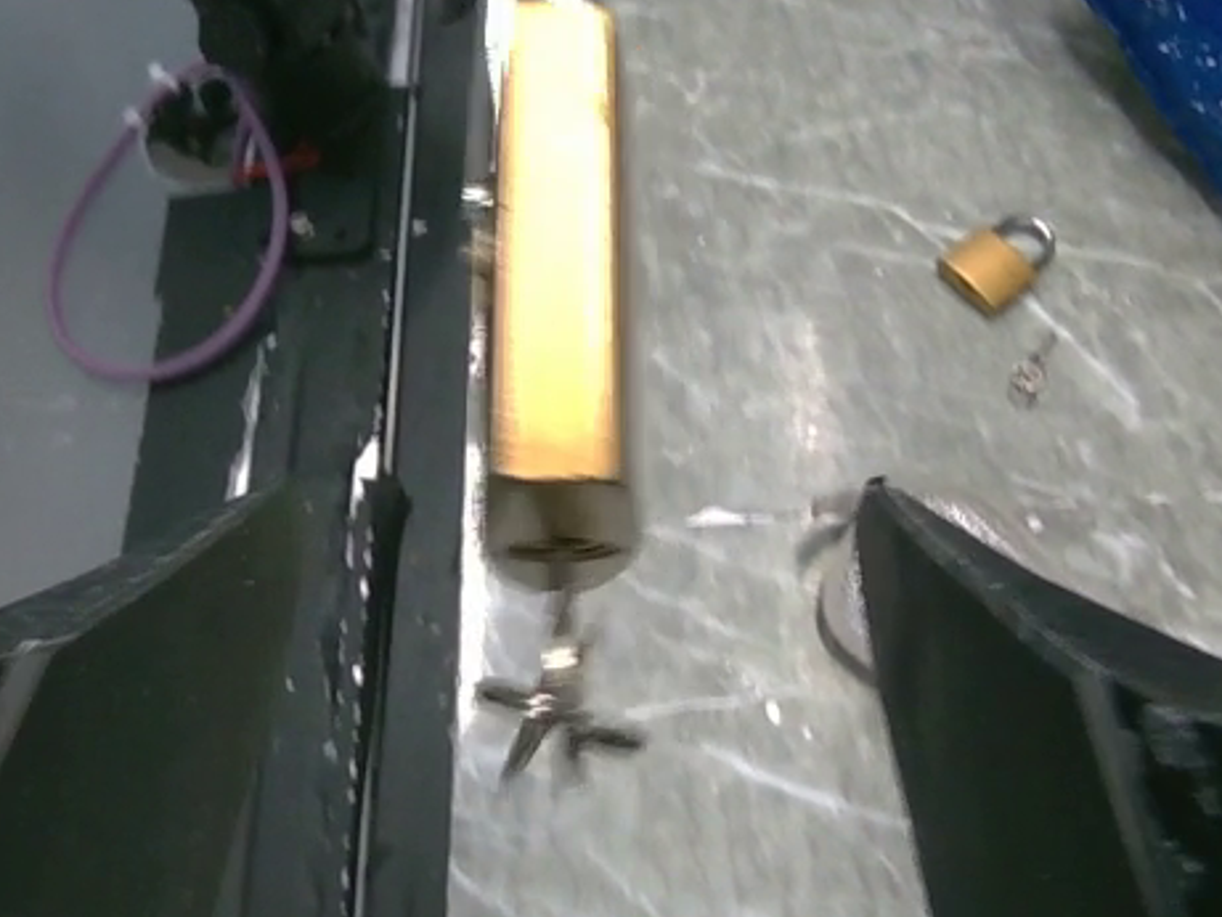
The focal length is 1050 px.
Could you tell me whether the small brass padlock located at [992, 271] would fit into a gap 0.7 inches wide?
no
